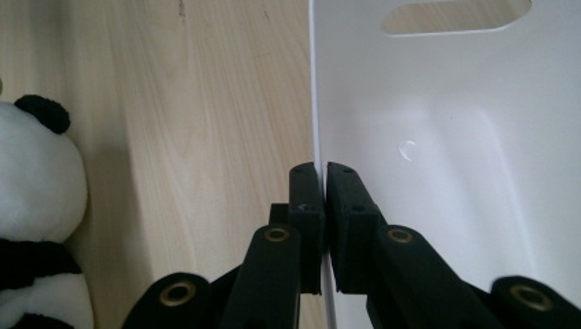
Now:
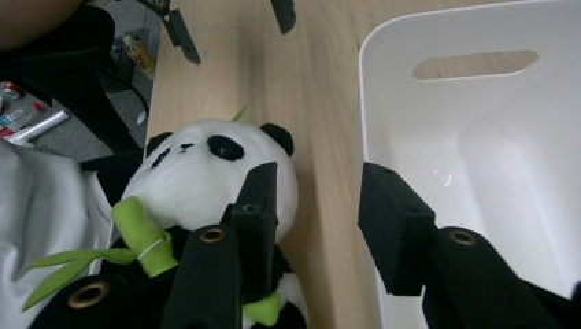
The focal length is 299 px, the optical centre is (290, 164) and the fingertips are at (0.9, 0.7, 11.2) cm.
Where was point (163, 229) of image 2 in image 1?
out of view
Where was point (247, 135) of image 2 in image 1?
out of view
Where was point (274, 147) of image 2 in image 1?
[21, 125]
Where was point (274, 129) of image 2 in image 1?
[32, 102]
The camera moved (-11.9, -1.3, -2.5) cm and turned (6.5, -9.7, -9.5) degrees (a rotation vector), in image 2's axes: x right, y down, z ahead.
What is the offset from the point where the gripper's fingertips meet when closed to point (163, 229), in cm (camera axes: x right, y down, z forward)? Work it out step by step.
Same point in image 1: out of view, so can't triangulate
Estimated depth ≈ 19.3 cm
Right of the camera = (x - centre x) * depth / focal length = (163 - 290) * 19.3 / 299 = -8.2 cm
Down from the camera = (y - centre y) * depth / focal length = (229 - 164) * 19.3 / 299 = 4.2 cm
From the fingertips = (right, down, depth) - fingertips = (-8.2, 4.2, 19.3) - (0.9, 0.7, 11.2) = (-9.1, 3.5, 8.1) cm
Is that point where the fingertips would close? no
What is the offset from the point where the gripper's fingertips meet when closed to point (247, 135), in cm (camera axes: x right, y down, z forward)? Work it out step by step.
Same point in image 1: out of view, so can't triangulate
Estimated depth ≈ 23.3 cm
Right of the camera = (x - centre x) * depth / focal length = (247 - 290) * 23.3 / 299 = -3.4 cm
Down from the camera = (y - centre y) * depth / focal length = (135 - 164) * 23.3 / 299 = -2.3 cm
From the fingertips = (right, down, depth) - fingertips = (-3.4, -2.3, 23.3) - (0.9, 0.7, 11.2) = (-4.3, -3.0, 12.1) cm
Is that point where the fingertips would close? no
